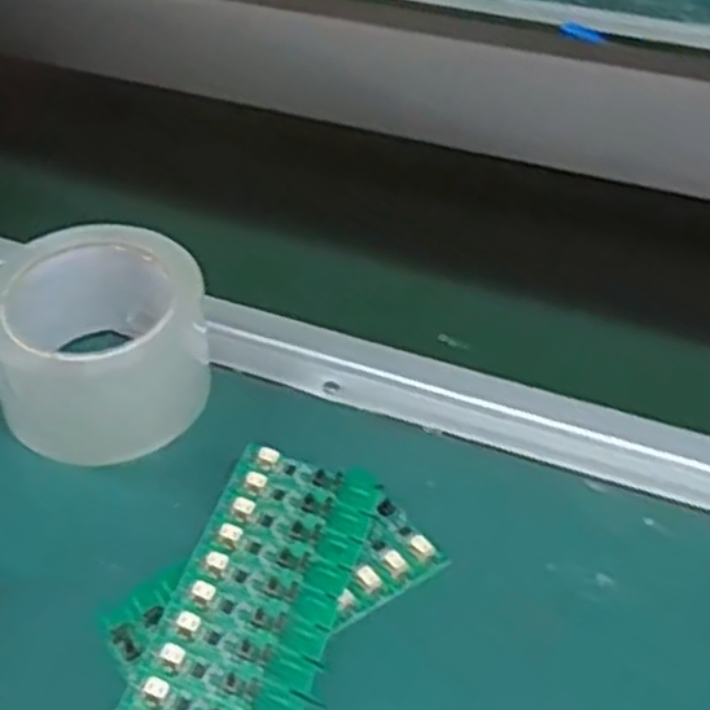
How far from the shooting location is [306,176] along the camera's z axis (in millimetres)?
794

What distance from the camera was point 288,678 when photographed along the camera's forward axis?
38.5 centimetres

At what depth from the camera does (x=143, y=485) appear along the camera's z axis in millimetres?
460

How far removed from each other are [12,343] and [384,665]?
0.210 metres

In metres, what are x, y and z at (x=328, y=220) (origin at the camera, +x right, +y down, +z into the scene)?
(-0.022, -0.110, 0.810)

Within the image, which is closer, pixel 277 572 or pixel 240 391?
pixel 277 572

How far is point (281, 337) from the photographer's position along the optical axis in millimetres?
514

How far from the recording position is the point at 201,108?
744 mm

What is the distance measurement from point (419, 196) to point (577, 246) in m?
0.129

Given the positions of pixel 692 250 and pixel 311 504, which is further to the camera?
pixel 692 250

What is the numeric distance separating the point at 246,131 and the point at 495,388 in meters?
0.343

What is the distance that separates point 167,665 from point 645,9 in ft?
2.261

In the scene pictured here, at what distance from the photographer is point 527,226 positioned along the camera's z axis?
0.787 m

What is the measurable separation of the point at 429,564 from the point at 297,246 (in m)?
0.425

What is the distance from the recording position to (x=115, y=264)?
48.2cm

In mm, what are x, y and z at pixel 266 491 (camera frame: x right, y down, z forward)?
(-39, 59, 434)

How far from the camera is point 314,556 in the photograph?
415 mm

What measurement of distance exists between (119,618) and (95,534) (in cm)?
5.4

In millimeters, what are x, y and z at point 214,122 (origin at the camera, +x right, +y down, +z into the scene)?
(-109, -181, 757)

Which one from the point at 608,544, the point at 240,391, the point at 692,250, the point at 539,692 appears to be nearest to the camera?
the point at 539,692

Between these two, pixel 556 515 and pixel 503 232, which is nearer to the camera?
pixel 556 515

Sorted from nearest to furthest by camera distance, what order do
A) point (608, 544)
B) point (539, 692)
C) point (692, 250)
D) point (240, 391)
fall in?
point (539, 692) → point (608, 544) → point (240, 391) → point (692, 250)

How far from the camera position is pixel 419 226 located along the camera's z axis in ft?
2.630
